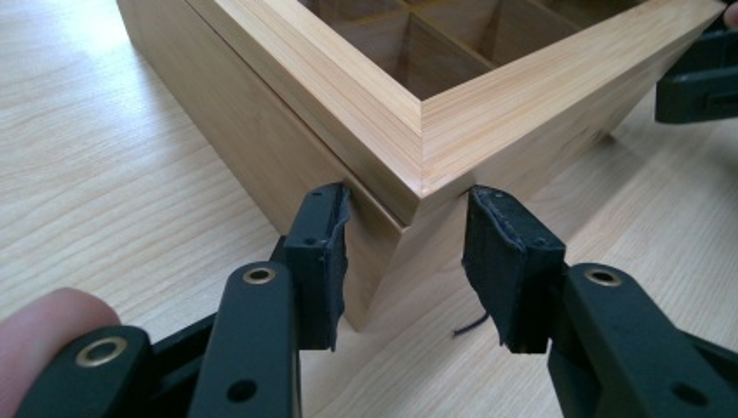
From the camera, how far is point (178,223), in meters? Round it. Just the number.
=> 0.17
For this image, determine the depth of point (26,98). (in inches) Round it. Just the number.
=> 8
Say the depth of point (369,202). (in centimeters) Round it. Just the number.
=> 9
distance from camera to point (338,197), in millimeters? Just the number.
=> 89
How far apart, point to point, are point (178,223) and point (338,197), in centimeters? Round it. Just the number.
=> 11
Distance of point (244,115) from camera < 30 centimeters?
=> yes
